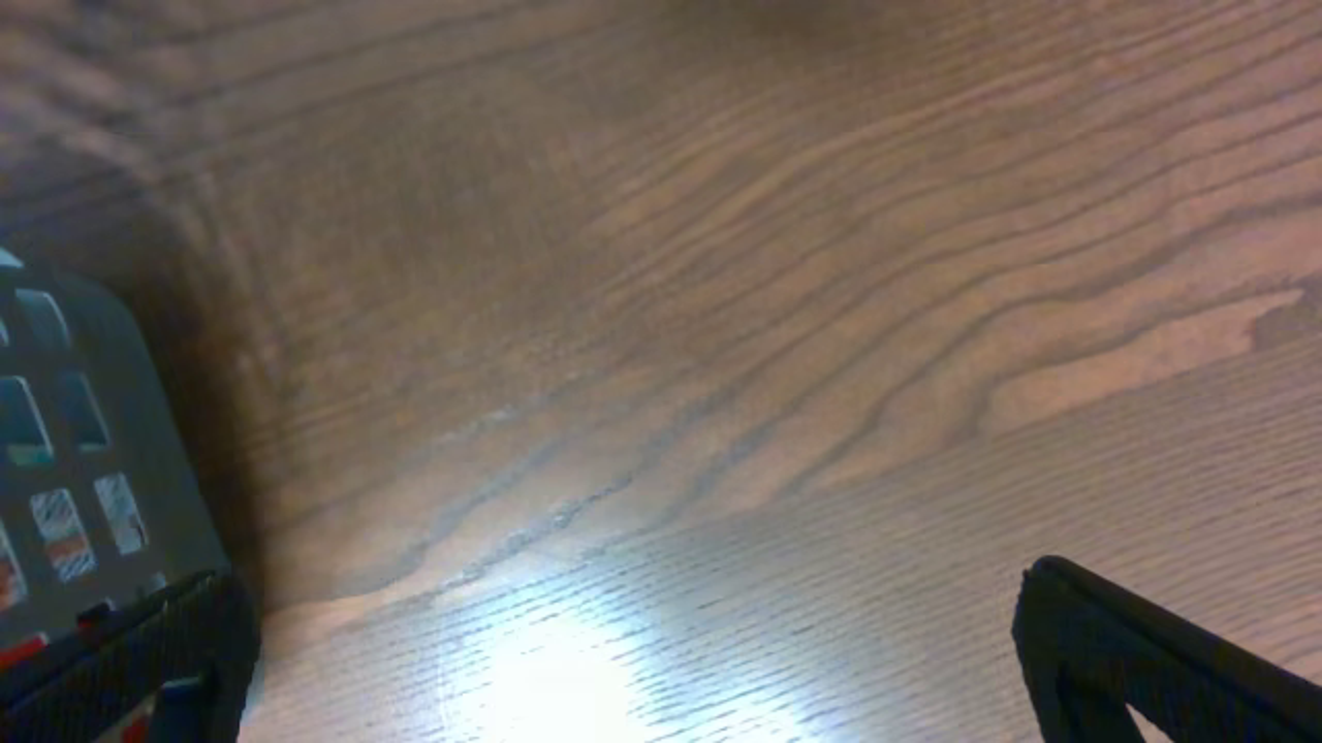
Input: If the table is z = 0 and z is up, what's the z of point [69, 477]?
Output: 7 cm.
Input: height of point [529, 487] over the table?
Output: 0 cm.
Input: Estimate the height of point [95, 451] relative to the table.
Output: 5 cm.
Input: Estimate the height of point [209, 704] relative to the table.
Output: 18 cm.
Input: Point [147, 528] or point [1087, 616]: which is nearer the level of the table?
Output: Point [147, 528].
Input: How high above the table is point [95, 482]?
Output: 6 cm.
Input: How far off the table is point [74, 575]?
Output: 8 cm.
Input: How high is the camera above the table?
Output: 25 cm.
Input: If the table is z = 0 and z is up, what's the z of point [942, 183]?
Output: 0 cm.
